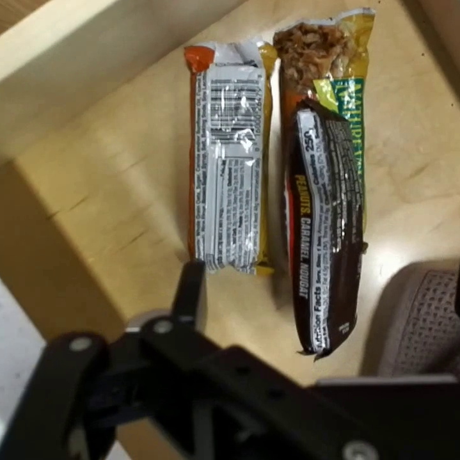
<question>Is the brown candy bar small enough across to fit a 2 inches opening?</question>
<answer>yes</answer>
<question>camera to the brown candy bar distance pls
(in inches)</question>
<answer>The brown candy bar is at a depth of 8 inches.</answer>
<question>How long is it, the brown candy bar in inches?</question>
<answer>The longest side of the brown candy bar is approximately 5 inches.</answer>
